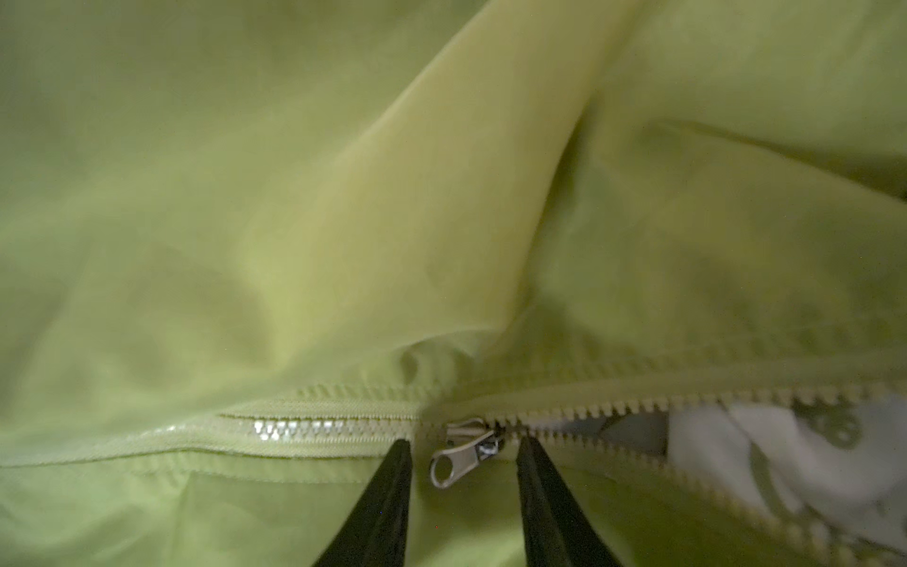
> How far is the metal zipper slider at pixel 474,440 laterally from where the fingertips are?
0.004 meters right
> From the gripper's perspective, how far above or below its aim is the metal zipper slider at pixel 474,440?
0.006 meters up
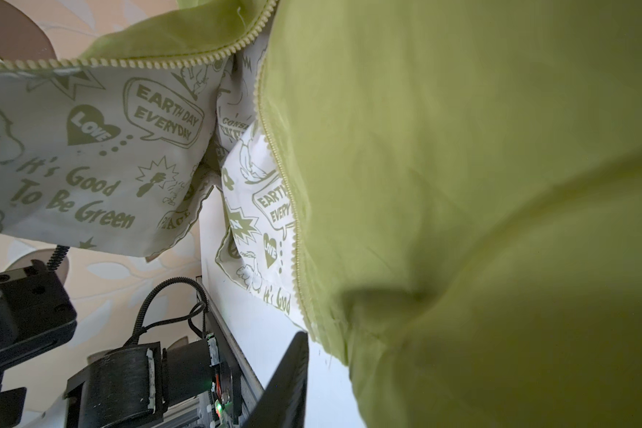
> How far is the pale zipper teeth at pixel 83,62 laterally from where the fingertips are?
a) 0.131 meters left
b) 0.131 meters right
a
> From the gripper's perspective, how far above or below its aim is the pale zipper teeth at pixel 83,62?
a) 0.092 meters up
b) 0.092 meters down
a
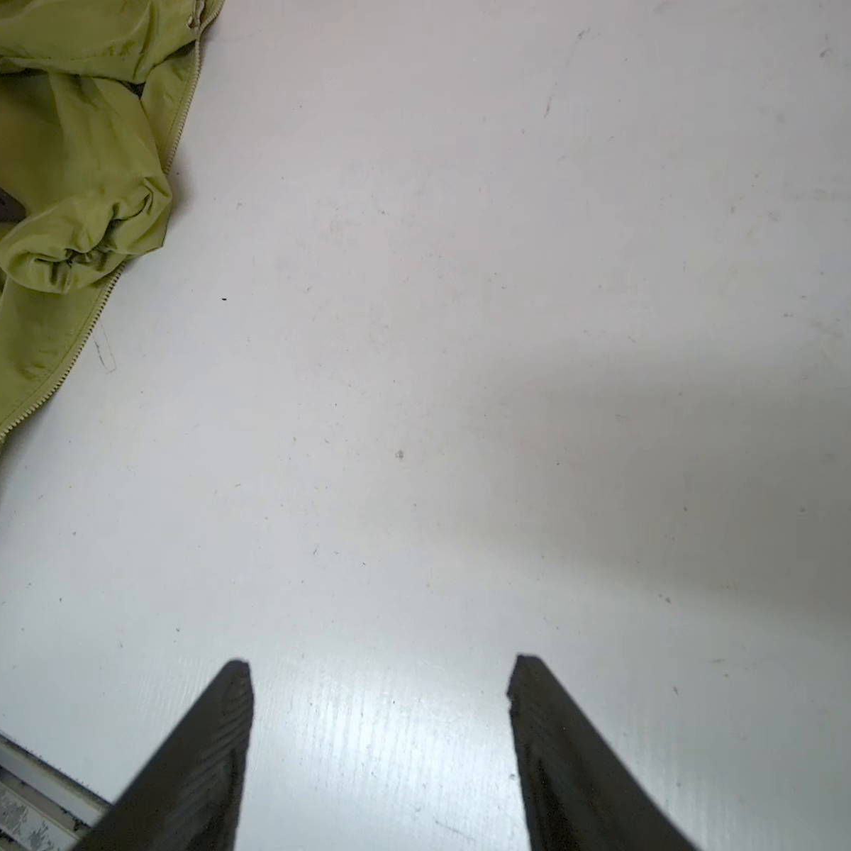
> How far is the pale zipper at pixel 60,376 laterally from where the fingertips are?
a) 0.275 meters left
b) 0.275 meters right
a
